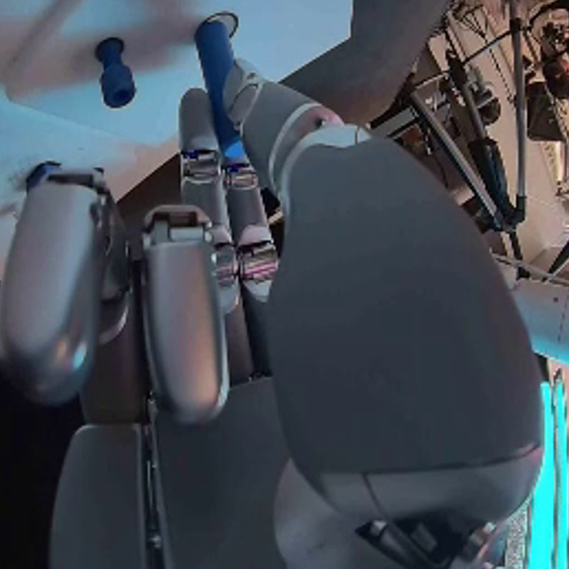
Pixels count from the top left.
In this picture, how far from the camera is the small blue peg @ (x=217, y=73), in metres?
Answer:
roughly 0.115 m
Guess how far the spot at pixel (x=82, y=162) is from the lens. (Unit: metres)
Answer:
roughly 0.151 m
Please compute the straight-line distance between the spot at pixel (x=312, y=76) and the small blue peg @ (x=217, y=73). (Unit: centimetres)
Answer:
roughly 15.3 cm
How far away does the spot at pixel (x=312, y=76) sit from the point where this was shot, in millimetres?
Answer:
roughly 236 mm
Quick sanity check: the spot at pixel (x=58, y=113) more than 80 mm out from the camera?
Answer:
yes
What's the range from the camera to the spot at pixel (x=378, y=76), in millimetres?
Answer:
roughly 327 mm
